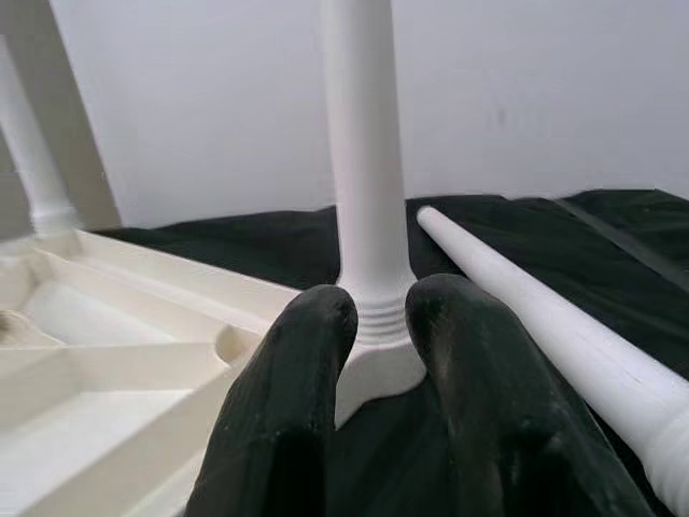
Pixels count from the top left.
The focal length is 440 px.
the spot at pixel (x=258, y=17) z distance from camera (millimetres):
466
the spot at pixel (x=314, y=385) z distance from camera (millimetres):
64
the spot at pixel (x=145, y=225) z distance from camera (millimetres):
571
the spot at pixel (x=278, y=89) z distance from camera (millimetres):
487
